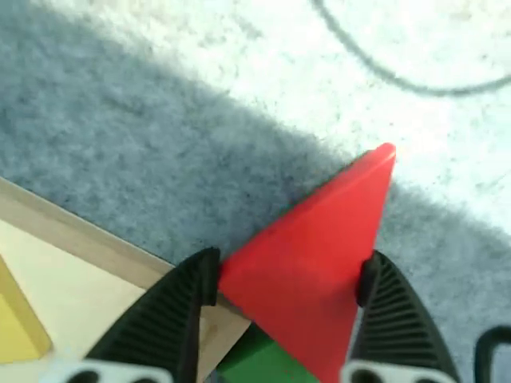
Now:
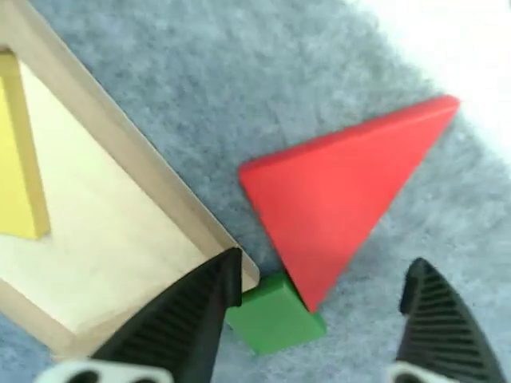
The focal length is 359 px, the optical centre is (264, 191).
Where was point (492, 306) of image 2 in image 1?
[480, 327]
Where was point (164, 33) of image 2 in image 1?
[96, 159]
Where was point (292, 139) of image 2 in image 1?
[231, 217]
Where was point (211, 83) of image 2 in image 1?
[146, 188]
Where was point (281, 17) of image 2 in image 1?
[187, 123]
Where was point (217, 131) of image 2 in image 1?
[163, 227]
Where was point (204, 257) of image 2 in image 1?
hidden
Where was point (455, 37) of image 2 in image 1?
[334, 101]
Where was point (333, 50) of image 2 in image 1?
[239, 137]
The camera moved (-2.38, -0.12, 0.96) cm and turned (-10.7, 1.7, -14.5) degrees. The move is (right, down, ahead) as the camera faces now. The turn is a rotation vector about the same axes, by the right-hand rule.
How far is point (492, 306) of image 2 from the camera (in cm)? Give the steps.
Same point in image 1: (480, 327)
Lens distortion: small
With the camera's turn undone = (480, 327) rotated by (10.7, -1.7, 14.5) degrees = (424, 297)
Parallax in x = 424 - 492 = -68 px
Pixels from centre = 424 - 264 = 160 px
Depth = (focal length * move right - pixels from centre * move ahead) / parallax = (359 * (-2.38) - 160 * 0.96) / (-68) = (-854.42 - 153.6) / (-68) = -1008.02 / (-68) = 14.8 cm
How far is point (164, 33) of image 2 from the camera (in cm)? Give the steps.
Same point in image 1: (96, 159)
Lens distortion: small
With the camera's turn undone = (96, 159) rotated by (10.7, -1.7, 14.5) degrees = (98, 43)
Parallax in x = 98 - 164 = -66 px
Pixels from centre = 98 - 264 = -166 px
Depth = (focal length * move right - pixels from centre * move ahead) / parallax = (359 * (-2.38) - (-166) * 0.96) / (-66) = (-854.42 - (-159.36)) / (-66) = -695.06 / (-66) = 10.5 cm
